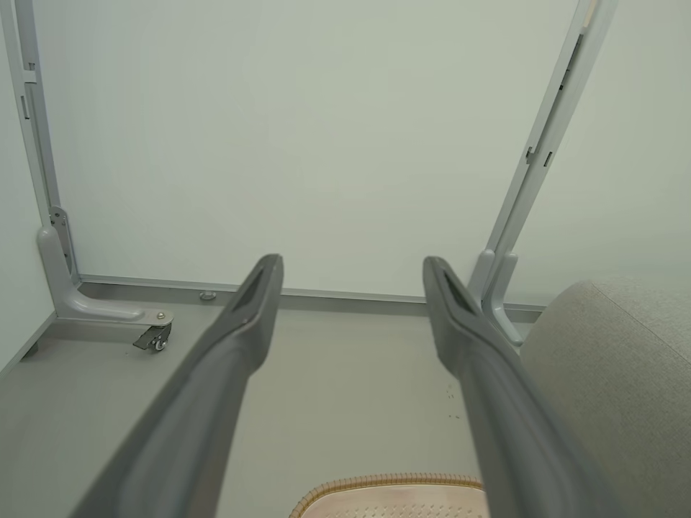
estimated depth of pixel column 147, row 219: 718 millimeters
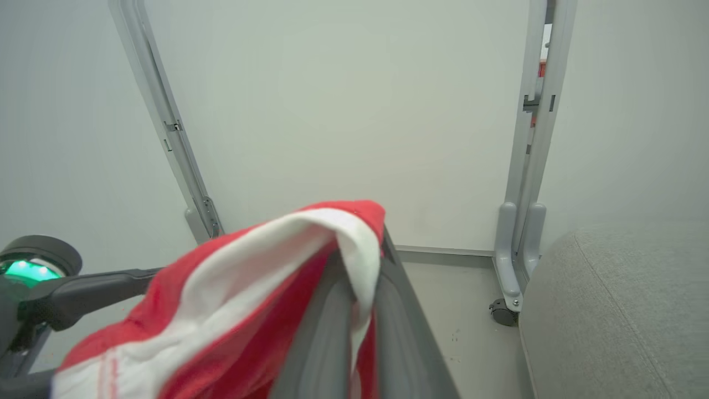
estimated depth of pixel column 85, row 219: 583 millimeters
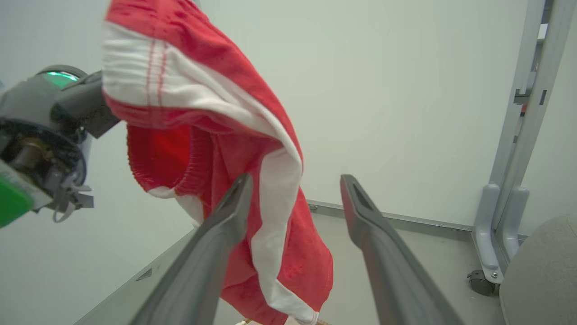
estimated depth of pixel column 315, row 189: 887 millimeters
